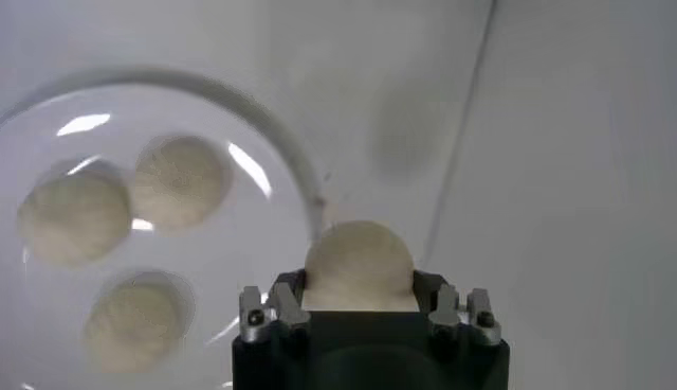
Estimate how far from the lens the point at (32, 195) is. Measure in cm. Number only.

33.3

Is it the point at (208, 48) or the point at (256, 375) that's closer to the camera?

point at (256, 375)

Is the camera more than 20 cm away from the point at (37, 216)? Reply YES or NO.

YES

